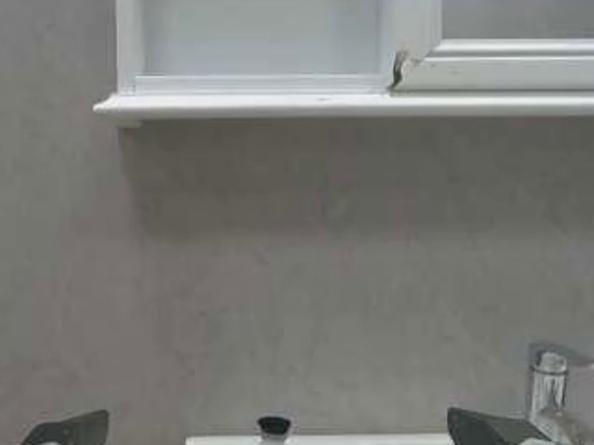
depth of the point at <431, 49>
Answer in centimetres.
70.8 centimetres.
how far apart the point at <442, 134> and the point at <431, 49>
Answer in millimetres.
Looks like 138 millimetres.
